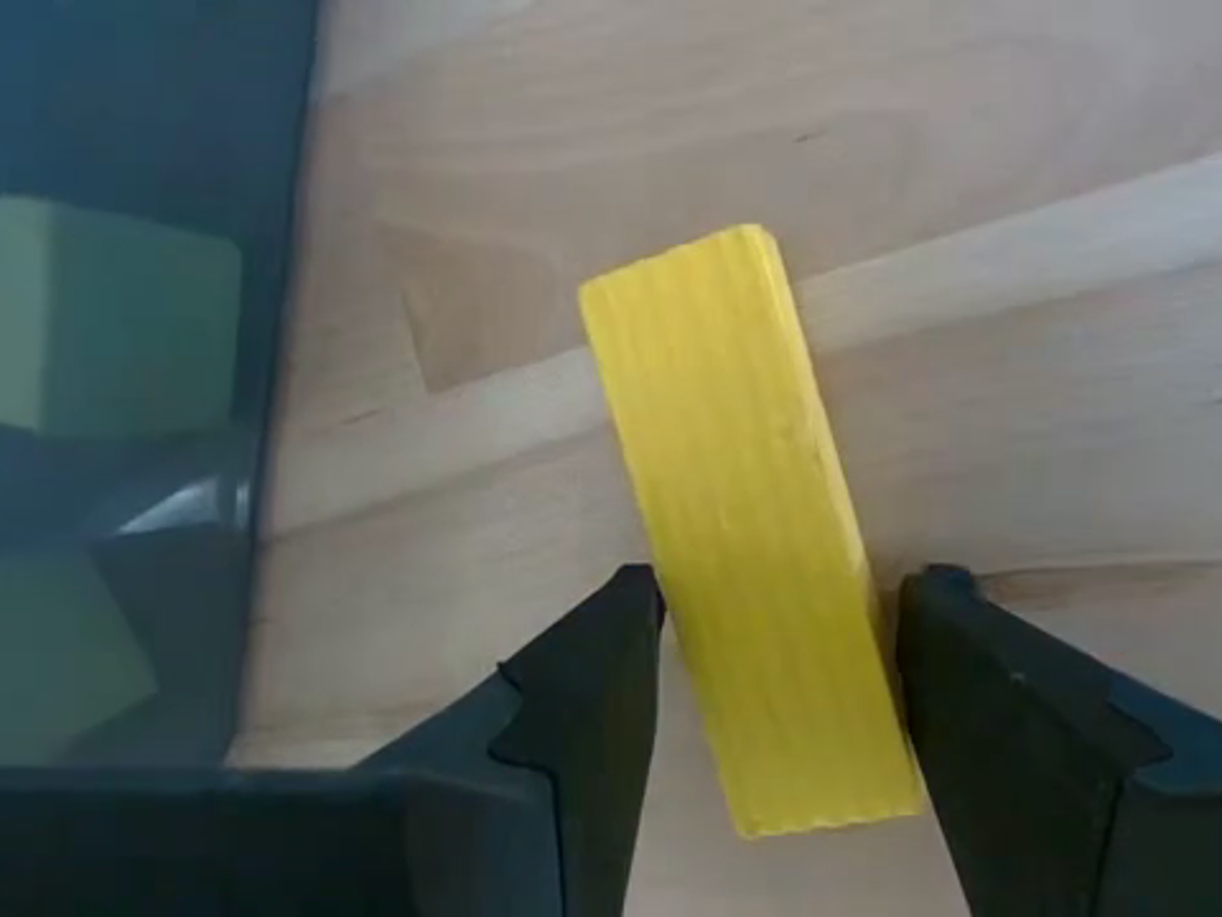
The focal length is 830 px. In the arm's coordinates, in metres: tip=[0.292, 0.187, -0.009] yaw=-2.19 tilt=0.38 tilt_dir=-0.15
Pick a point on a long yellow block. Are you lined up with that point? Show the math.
Long yellow block: at (747, 520)
Spot straight below the gripper: (768, 608)
Gap right in the picture ≈ -0.001 m
Gap up in the picture ≈ 0.013 m
Picture right, in the arm's axes = (cos(yaw), sin(yaw)) = (cos(-2.19), sin(-2.19)) = (-0.580, -0.814)
Picture up, in the arm's axes = (-sin(yaw), cos(yaw)) = (0.814, -0.580)
Move = gap right × picture right + gap up × picture up = -0.001 × (-0.580, -0.814) + 0.013 × (0.814, -0.580) = (0.011, -0.007) m
Target = tip + move = (0.292, 0.187) + (0.011, -0.007) = (0.303, 0.180) m
Distance to move = √(0.011² + (-0.007)²) = 0.013 m
Lined up (within 0.02 m)? 0.013 < 0.02, so yes
